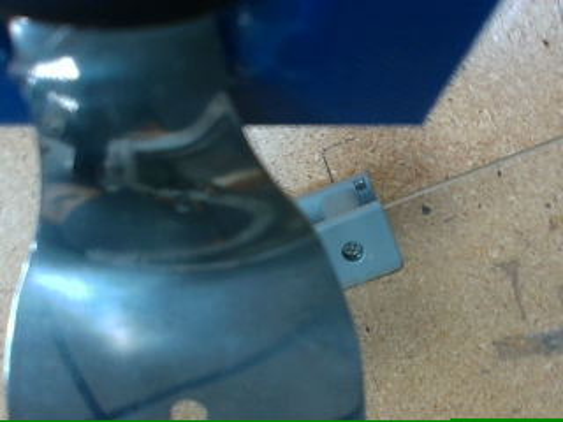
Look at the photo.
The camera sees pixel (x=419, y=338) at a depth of 24 centimeters.
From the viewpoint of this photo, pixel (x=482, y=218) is 23 centimeters away.
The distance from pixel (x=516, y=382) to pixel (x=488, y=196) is 9 centimeters.
